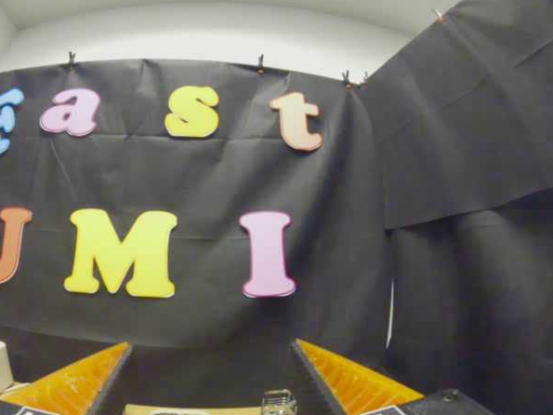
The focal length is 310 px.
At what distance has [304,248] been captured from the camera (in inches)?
38.12

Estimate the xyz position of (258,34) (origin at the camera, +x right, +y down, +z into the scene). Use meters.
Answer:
(-0.043, -1.525, 1.973)

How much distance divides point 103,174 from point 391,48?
8.751ft

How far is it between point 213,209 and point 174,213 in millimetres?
129

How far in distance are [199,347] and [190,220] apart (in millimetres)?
460

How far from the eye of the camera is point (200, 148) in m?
1.020

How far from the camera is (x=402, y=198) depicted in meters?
0.964

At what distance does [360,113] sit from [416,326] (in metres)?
0.940

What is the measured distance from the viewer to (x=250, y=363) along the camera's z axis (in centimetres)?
82.5

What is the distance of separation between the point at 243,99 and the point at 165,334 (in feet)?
3.381

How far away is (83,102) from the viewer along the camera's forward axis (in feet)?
3.097

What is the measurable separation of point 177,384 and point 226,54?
1543 mm

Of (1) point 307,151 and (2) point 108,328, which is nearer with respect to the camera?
(2) point 108,328

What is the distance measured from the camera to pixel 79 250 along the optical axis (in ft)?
2.578

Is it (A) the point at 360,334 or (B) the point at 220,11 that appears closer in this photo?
(A) the point at 360,334

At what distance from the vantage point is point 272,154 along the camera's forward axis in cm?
105.6

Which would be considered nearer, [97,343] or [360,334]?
[97,343]

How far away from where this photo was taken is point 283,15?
2.122 metres

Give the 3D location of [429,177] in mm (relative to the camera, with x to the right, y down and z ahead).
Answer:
(494, -115, 857)

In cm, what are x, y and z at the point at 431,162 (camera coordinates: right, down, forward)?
(50.4, -16.8, 85.4)

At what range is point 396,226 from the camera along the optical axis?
3.210 feet
